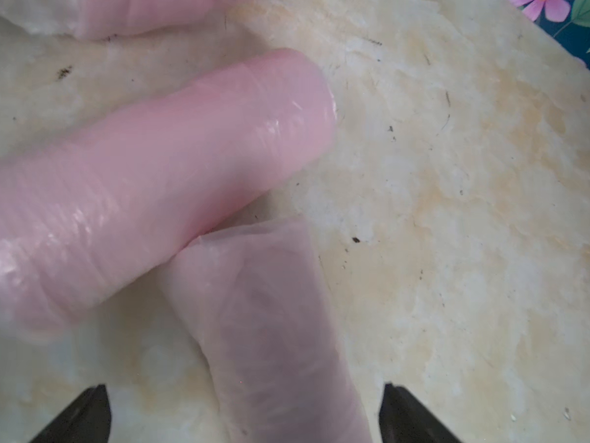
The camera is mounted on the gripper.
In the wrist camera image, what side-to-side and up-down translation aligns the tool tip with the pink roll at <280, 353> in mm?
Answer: right 10 millimeters; up 1 millimeter
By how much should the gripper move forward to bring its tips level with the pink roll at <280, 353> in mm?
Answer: 16 millimeters
